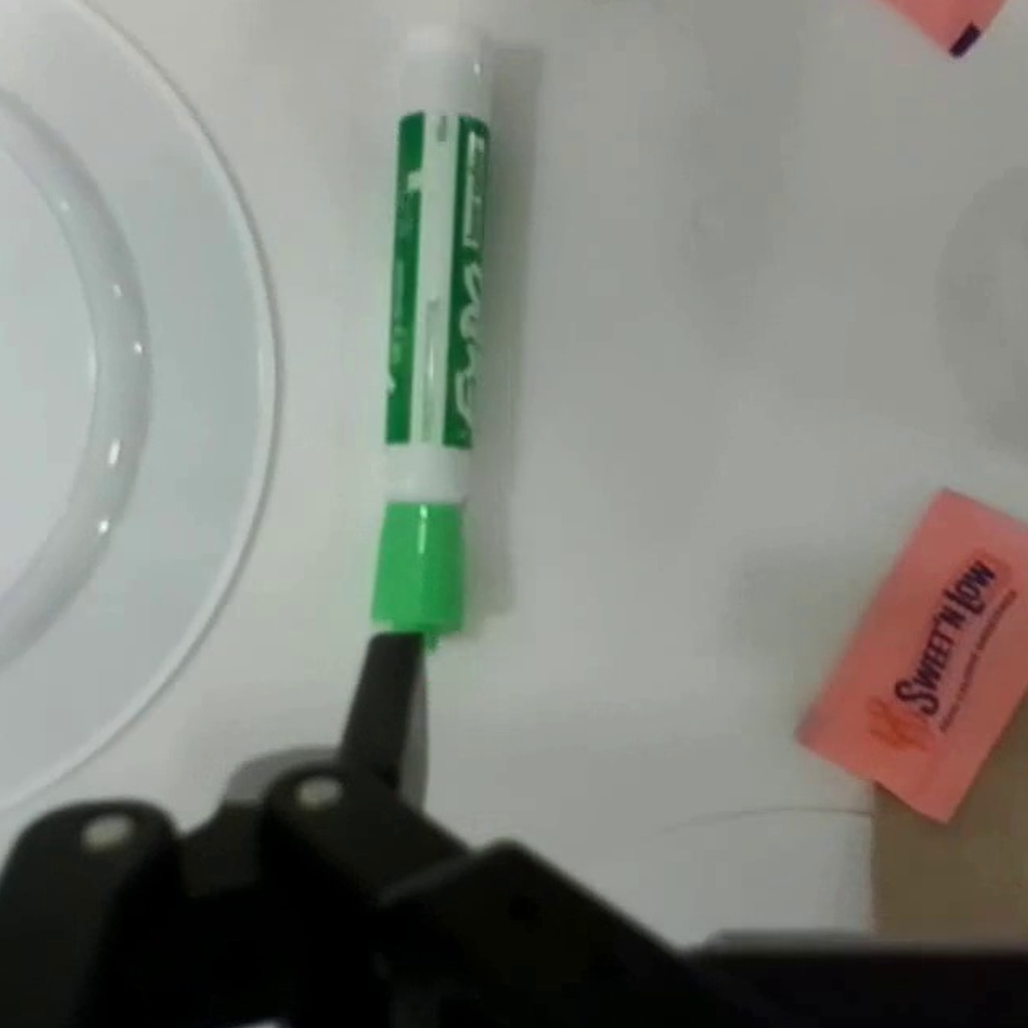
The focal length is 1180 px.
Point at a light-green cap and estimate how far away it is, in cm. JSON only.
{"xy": [420, 570], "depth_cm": 22.1}
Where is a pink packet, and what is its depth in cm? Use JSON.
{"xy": [970, 607], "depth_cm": 24.2}
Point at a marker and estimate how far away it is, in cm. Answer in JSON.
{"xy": [441, 132], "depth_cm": 22.5}
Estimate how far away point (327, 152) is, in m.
0.234
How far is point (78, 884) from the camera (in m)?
0.100
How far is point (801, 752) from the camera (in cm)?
24.2
